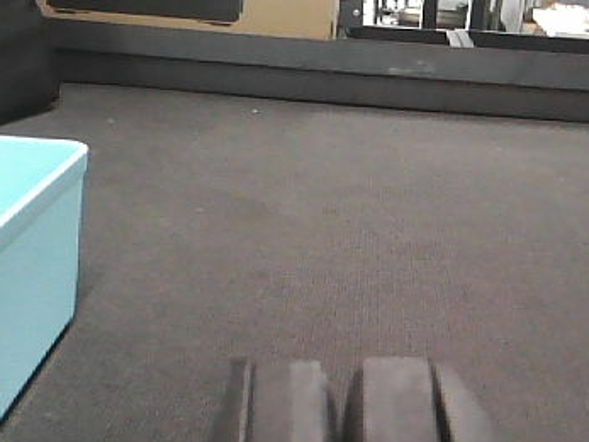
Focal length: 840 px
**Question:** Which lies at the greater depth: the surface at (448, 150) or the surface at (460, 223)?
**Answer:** the surface at (448, 150)

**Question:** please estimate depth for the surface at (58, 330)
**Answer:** 47.5 cm

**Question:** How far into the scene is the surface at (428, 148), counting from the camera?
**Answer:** 88.1 cm

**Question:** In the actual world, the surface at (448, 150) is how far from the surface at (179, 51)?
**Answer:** 38.1 cm

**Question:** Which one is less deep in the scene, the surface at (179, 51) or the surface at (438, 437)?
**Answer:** the surface at (438, 437)

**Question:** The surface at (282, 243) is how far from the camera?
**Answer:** 62.7 cm

